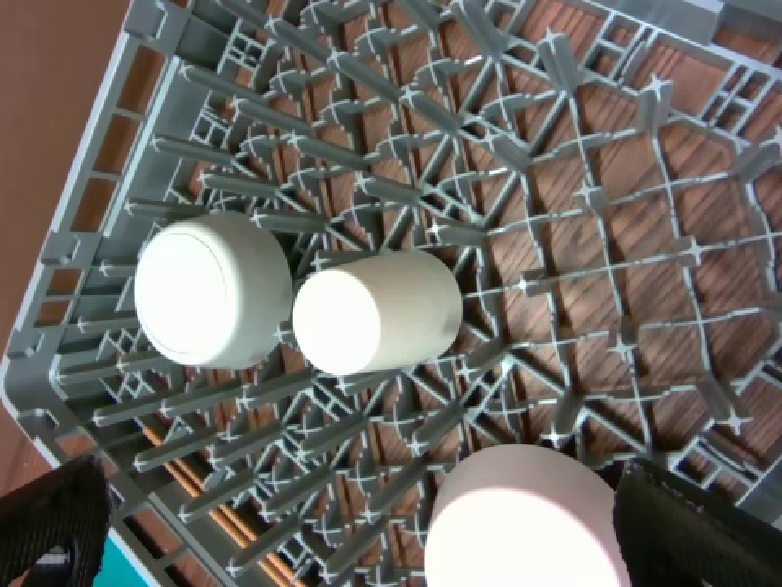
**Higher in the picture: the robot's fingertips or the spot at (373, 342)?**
The spot at (373, 342).

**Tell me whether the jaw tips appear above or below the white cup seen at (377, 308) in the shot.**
Below.

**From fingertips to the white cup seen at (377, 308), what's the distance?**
Roughly 176 millimetres.

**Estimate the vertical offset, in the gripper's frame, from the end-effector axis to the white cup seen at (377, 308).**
Down: 49 millimetres.

